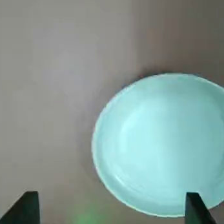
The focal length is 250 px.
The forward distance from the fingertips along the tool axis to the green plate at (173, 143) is 166 mm.
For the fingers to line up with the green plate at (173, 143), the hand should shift 65 mm right.
